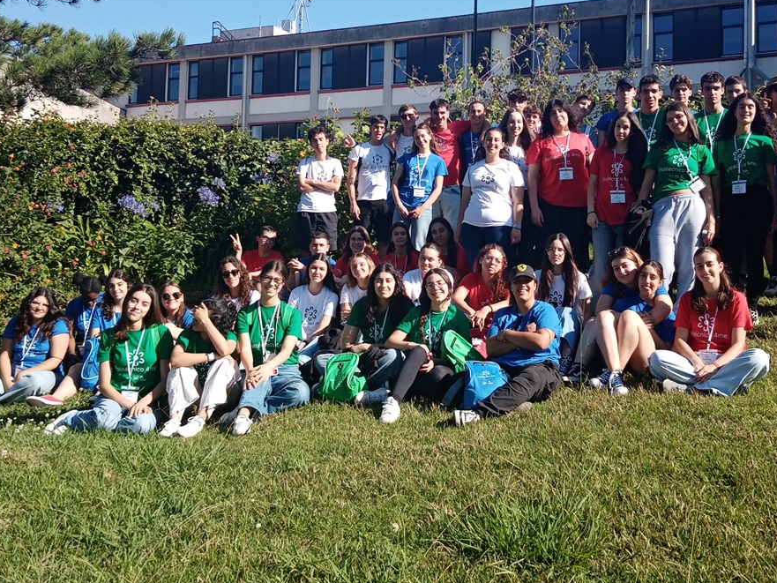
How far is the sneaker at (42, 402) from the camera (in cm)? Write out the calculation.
Edge pixels: (26, 401), (62, 400)
Actual size parallel to the image plane ≈ 22.6 cm
Size in the image = √((62 − 26)² + (401 − 400)²) = 36 px
Focal length ≈ 850 px
Distance = focal length × actual size / size in the image = 850 × 22.6 / 36 = 533.6 cm
